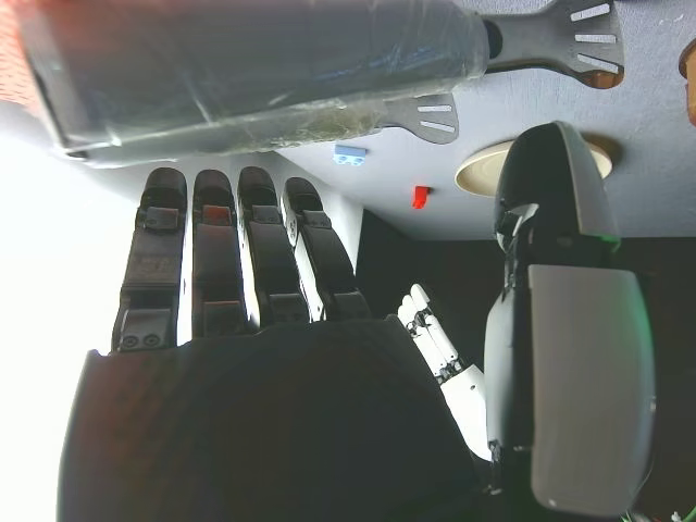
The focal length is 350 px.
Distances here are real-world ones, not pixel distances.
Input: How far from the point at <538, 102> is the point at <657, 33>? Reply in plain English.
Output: Straight line: 8.1 cm.
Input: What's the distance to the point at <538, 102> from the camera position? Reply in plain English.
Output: Somewhere near 24.9 cm.
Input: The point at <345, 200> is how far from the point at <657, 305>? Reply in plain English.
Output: I'd say 54.7 cm.
